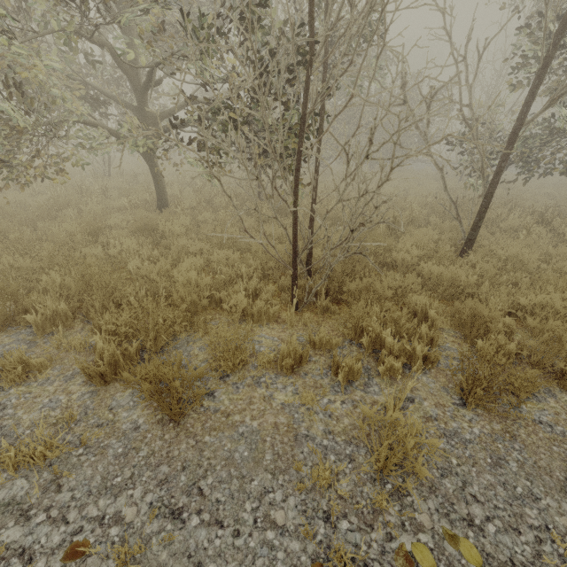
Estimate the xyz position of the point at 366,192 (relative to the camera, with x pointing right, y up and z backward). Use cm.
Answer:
(100, 110, -343)

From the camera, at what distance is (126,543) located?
1.71m

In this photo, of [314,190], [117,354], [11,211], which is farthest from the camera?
[11,211]

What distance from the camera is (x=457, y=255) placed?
269 inches

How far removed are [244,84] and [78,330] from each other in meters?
3.49

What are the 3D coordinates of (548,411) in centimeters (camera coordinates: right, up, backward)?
(262, -126, -280)

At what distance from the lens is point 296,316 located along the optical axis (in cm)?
427

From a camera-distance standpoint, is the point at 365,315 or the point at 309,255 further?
the point at 309,255

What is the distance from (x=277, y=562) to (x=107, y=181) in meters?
11.7

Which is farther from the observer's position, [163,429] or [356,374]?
[356,374]

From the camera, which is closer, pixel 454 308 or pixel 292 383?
pixel 292 383

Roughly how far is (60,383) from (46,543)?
1.44m

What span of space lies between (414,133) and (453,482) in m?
20.2

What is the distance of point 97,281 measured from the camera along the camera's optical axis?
151 inches

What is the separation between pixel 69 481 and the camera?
2049mm

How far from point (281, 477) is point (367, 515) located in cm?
64

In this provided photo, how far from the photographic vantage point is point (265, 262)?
17.6 ft

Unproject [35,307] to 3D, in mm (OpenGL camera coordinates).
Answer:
(-3190, -314, -3652)

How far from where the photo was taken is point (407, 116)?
9.10ft

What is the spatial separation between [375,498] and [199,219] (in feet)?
22.6

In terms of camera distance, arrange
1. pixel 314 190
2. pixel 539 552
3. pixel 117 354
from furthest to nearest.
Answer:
pixel 314 190
pixel 117 354
pixel 539 552

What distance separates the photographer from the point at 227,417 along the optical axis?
8.41 feet

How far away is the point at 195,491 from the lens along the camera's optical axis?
2033mm
